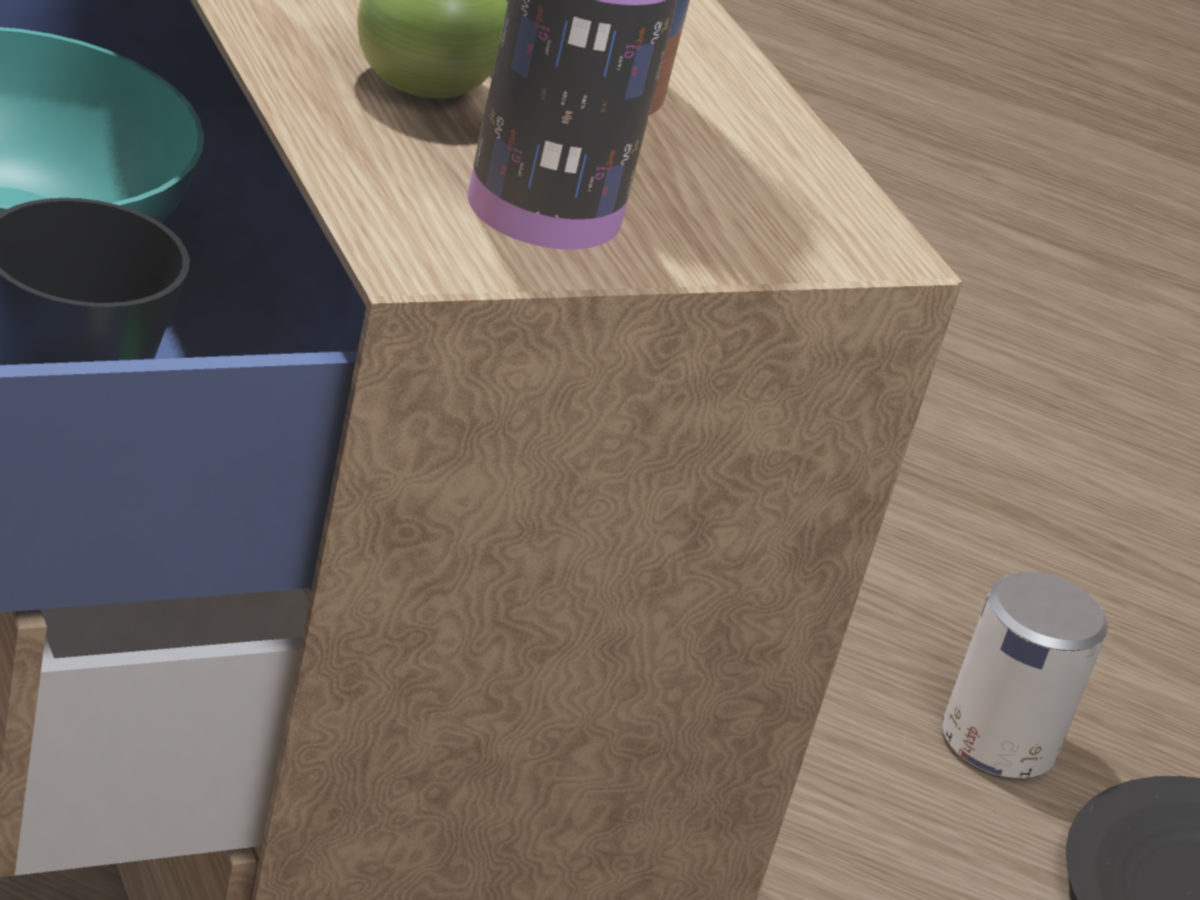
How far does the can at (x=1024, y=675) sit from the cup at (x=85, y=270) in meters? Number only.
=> 0.65
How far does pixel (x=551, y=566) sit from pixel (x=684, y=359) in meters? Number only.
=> 0.12
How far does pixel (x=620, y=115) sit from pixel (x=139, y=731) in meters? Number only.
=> 0.34
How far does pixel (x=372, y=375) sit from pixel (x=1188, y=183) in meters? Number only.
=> 1.47
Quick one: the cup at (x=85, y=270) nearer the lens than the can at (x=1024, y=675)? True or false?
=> true
